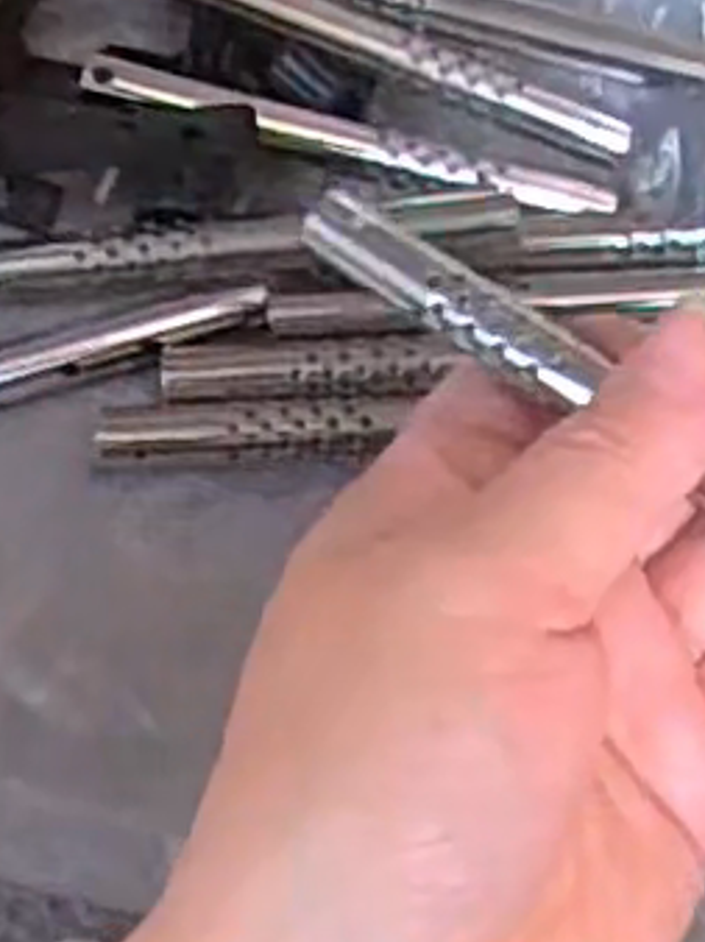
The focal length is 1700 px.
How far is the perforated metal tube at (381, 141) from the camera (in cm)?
33.6
